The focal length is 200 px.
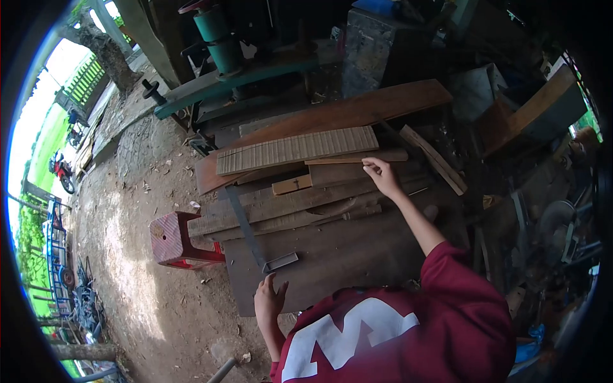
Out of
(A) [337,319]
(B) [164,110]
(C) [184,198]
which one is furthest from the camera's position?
(C) [184,198]

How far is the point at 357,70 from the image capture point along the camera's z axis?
4.038 ft

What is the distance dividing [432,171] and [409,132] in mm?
151

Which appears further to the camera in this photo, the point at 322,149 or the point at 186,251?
the point at 186,251

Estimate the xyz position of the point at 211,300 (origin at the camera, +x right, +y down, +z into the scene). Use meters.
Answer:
(-0.758, 0.849, 1.222)

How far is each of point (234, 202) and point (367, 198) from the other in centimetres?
40.2

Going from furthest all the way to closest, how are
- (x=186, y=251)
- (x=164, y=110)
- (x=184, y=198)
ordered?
(x=184, y=198) → (x=186, y=251) → (x=164, y=110)

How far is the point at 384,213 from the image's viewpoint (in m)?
0.584

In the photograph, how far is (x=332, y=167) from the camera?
550 millimetres

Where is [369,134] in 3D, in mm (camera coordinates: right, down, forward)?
(176, -168, 534)

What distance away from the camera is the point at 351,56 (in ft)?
3.742

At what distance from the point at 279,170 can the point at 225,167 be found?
167 millimetres

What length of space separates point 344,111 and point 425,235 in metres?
0.442

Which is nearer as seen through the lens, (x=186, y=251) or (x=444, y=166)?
(x=444, y=166)

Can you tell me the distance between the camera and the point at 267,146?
1.802ft

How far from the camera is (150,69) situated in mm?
1840

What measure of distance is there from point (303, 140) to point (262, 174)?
0.545ft

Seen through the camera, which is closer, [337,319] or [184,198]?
[337,319]

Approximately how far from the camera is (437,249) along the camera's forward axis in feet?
1.068

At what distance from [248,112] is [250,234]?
0.442 m

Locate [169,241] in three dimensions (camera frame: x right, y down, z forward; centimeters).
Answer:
(-78.4, 27.5, 87.6)

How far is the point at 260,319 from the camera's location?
33.0 centimetres

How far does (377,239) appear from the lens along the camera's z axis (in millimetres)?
568
